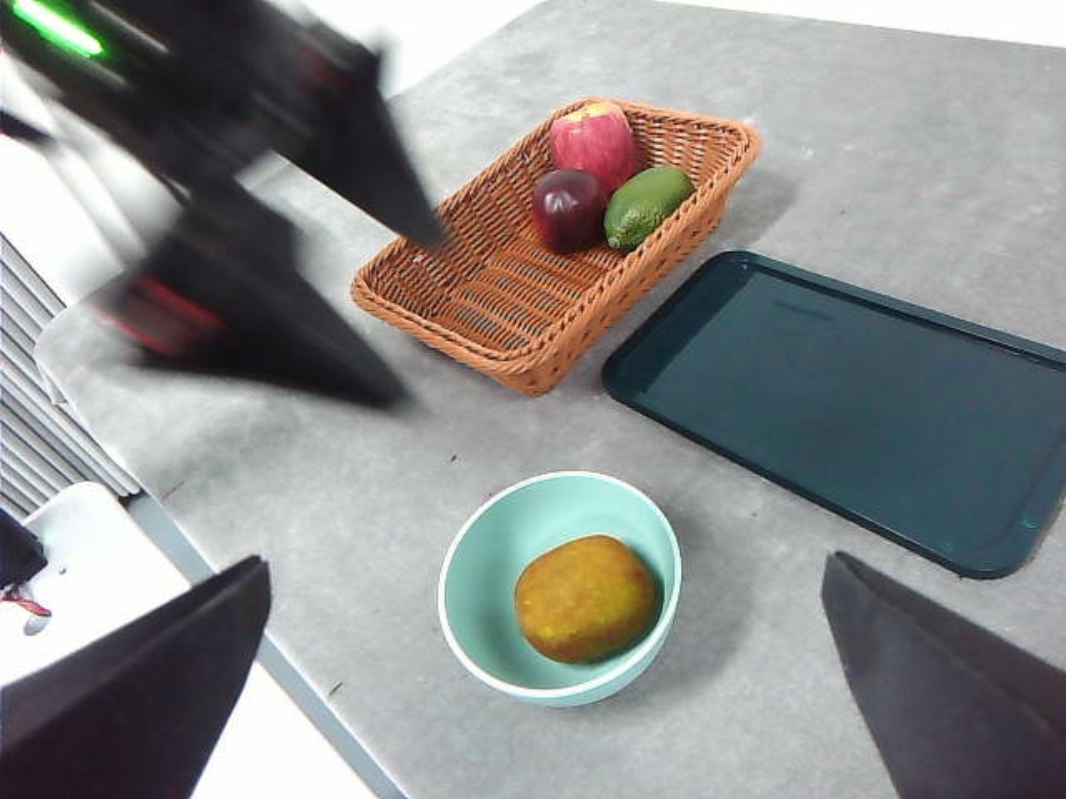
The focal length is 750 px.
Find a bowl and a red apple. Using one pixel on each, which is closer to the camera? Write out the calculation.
Bowl: at (545, 511), depth ≈ 41.4 cm
Red apple: at (593, 140), depth ≈ 58.8 cm
Depths: 41.4 < 58.8
Closer to the camera: bowl
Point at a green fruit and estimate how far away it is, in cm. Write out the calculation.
Location: (653, 192)
Edge pixels: (607, 237), (679, 168)
Apparent span = sqrt((679 - 607)^2 + (237 - 168)^2) = 100 px
True span ≈ 7.4 cm
Distance = focal length * true span / apparent span = 750 * 7.4 / 100 = 55.5 cm
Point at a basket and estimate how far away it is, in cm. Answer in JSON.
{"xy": [517, 308], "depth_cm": 57.4}
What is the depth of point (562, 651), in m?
0.362
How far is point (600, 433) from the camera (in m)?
0.486
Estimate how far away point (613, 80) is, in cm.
80.1
